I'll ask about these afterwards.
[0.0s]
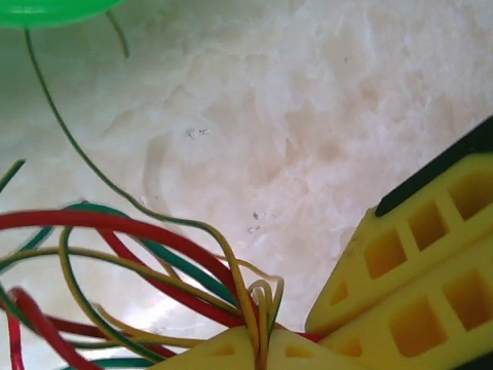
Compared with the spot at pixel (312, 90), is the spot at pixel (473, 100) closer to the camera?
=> No
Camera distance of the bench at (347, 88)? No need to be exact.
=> Approx. 33 centimeters
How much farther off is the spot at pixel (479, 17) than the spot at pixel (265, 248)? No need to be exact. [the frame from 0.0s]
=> Approx. 16 centimeters
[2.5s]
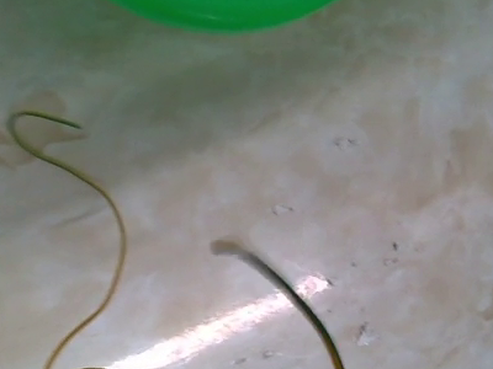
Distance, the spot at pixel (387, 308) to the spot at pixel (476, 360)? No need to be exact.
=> Approx. 9 centimeters
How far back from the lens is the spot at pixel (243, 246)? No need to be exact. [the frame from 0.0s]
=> Approx. 28 centimeters
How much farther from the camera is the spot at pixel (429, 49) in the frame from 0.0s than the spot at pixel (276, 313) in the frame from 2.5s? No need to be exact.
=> 13 centimeters
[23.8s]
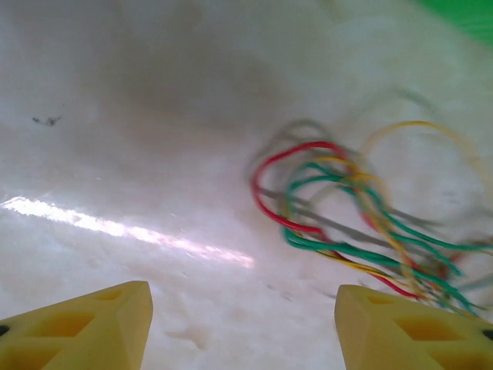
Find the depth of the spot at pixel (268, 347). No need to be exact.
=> Approx. 19 centimeters
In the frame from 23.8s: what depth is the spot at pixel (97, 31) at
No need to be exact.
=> Approx. 11 centimeters
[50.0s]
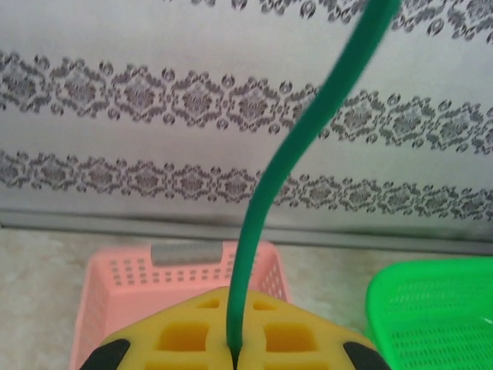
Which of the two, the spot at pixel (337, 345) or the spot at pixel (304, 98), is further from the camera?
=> The spot at pixel (304, 98)
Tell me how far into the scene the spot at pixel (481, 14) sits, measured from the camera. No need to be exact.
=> Approx. 30 centimeters
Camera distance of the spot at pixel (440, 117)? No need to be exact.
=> Approx. 39 centimeters
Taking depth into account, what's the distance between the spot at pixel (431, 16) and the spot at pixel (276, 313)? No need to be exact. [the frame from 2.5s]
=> Approx. 19 centimeters
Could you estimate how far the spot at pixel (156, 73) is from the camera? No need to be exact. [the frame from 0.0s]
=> Approx. 24 centimeters
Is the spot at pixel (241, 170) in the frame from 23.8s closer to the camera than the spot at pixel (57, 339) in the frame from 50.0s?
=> Yes
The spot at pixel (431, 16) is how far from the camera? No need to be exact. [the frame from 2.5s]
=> Approx. 29 centimeters
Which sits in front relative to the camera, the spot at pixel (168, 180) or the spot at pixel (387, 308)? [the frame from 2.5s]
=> The spot at pixel (168, 180)
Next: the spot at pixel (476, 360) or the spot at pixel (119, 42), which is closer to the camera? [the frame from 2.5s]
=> The spot at pixel (119, 42)
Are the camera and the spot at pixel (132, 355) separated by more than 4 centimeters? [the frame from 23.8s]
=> Yes
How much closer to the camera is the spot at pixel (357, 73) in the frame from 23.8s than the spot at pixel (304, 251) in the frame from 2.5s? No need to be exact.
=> 12 centimeters
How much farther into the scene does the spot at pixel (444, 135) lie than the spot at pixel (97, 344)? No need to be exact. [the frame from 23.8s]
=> Approx. 12 centimeters
